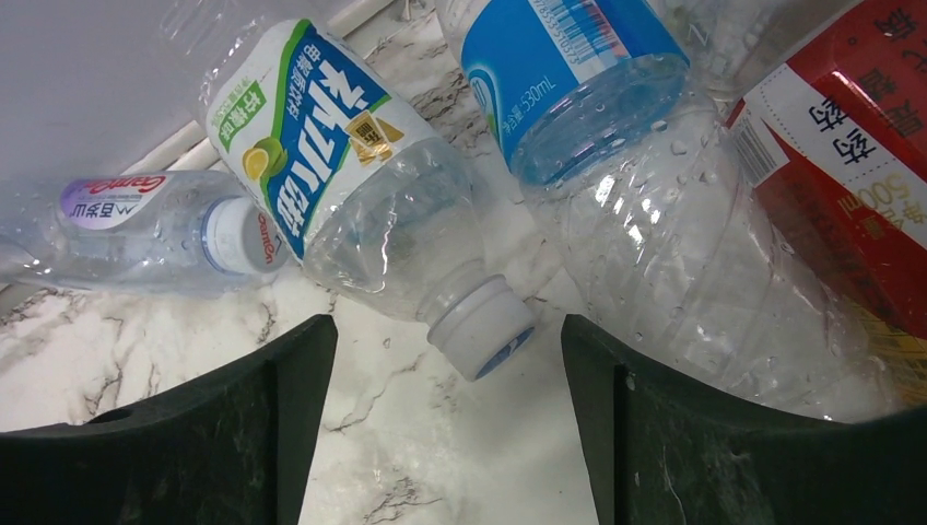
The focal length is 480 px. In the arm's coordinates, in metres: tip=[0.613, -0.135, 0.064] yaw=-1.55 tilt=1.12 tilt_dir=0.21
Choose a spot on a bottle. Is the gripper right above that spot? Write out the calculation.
Bottle: at (345, 166)
Spot straight below the gripper: (445, 324)
Offset right in the picture ≈ -0.021 m
Offset up in the picture ≈ 0.045 m
Picture right, in the arm's axes = (cos(yaw), sin(yaw)) = (cos(-1.55), sin(-1.55)) = (0.021, -1.000)
Picture up, in the arm's axes = (-sin(yaw), cos(yaw)) = (1.000, 0.021)
Move = offset right × picture right + offset up × picture up = -0.021 × (0.021, -1.000) + 0.045 × (1.000, 0.021) = (0.045, 0.022) m
New position = tip + move = (0.613, -0.135) + (0.045, 0.022) = (0.658, -0.113) m
Length of the move = √(0.045² + 0.022²) = 0.050 m
Lined up (within 0.02 m)? 0.050 ≥ 0.02, so no
